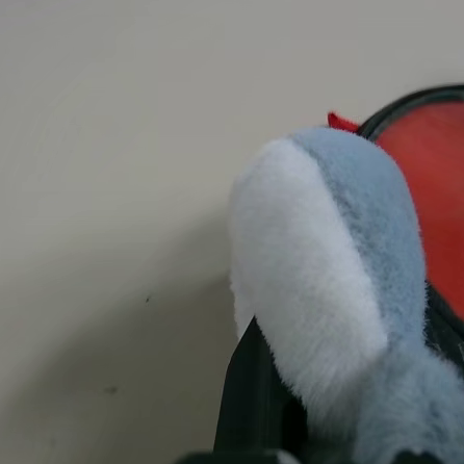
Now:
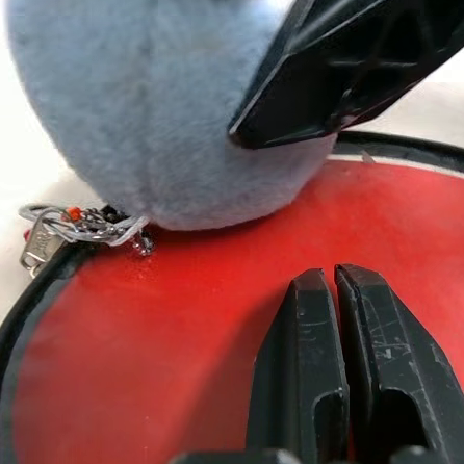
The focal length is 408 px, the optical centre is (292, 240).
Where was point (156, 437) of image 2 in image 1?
[433, 232]
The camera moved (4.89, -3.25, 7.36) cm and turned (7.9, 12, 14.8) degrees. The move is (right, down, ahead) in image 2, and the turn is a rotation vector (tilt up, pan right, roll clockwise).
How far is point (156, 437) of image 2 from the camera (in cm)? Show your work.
In image 1: (433, 232)
Lens distortion: small
Without the rotation = (433, 232) rotated by (-7.9, -12, -14.8) degrees = (344, 264)
Shift in x = 344 - 156 = 188 px
Pixels from centre = 344 - 292 = 52 px
Depth = (focal length * move right - pixels from centre * move ahead) / shift = (408 * 4.89 - 52 * 7.36) / 188 = (1995.12 - 382.72) / 188 = 1612.4 / 188 = 8.6 cm
